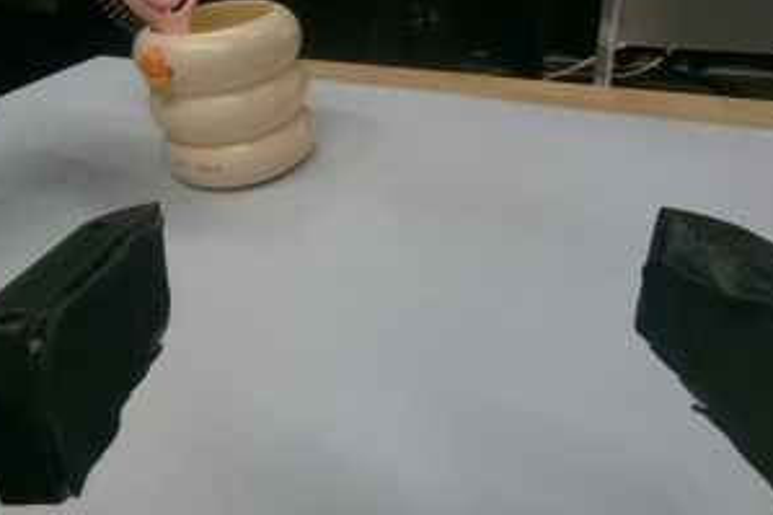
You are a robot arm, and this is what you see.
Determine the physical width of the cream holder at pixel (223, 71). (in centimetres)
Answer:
9.6
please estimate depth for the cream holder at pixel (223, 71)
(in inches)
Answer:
12.3
